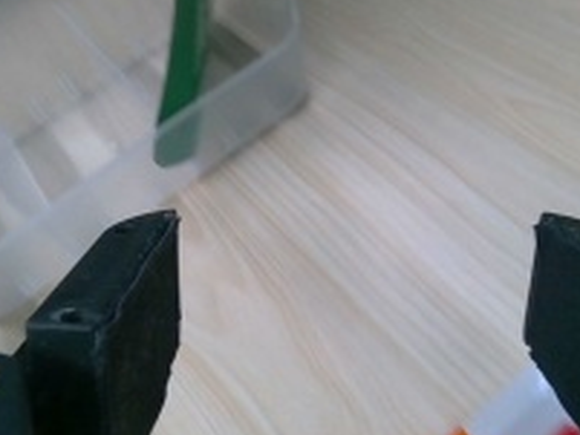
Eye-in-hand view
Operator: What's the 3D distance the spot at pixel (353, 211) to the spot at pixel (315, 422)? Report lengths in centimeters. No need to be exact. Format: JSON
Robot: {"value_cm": 10}
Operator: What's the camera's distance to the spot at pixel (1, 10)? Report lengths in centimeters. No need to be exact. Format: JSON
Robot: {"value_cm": 35}
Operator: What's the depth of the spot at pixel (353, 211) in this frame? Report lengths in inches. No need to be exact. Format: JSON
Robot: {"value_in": 12}
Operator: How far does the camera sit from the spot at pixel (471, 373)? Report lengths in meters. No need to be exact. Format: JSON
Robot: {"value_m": 0.24}
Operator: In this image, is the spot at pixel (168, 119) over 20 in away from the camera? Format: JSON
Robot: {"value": false}
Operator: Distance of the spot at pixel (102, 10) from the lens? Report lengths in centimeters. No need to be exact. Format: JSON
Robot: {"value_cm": 38}
